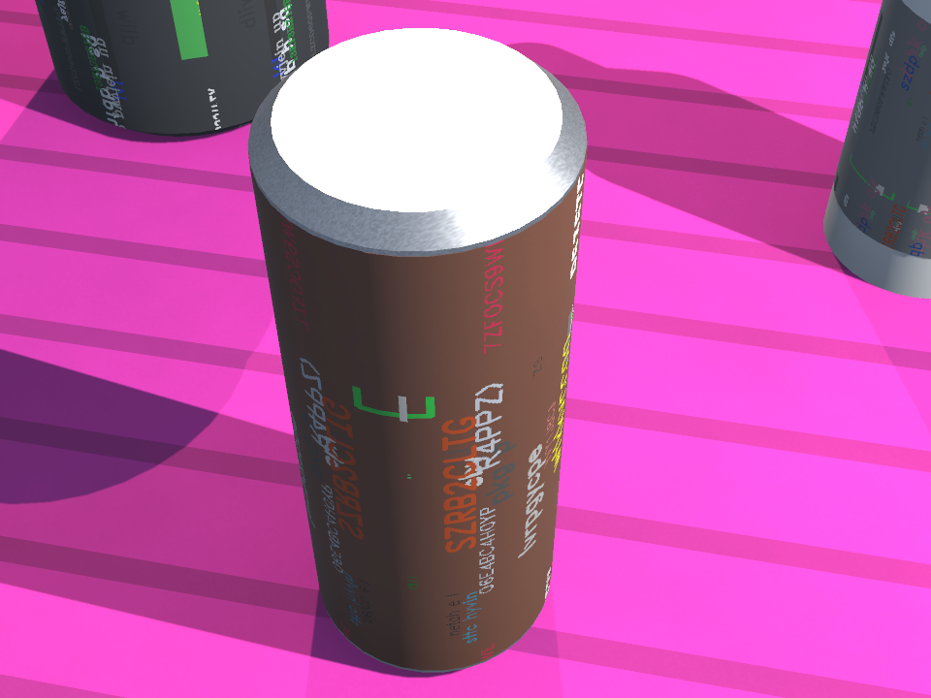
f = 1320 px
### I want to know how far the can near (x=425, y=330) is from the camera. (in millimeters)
201

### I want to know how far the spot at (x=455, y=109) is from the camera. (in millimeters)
204

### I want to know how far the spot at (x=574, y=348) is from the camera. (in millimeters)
350

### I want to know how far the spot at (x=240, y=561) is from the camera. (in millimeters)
306

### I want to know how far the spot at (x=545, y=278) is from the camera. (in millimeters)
205

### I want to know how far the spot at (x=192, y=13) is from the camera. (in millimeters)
370

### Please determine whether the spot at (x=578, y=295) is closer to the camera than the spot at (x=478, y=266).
Nope

